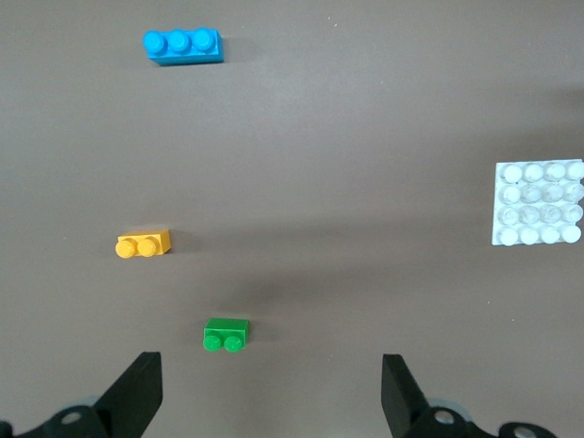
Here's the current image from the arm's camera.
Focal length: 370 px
Prompt: need distance the green two-stud brick seen at (x=225, y=335) to the blue three-stud brick seen at (x=184, y=45)
Response: 0.409 m.

Prompt: Compute the depth of the blue three-stud brick seen at (x=184, y=45) in camera coordinates.
Response: 0.481 m.

Prompt: In this picture, how far from the camera is the green two-stud brick seen at (x=225, y=335)?
Response: 0.563 m.

Prompt: Give the depth of the yellow block seen at (x=142, y=244) relative to the camera.
Response: 0.529 m.

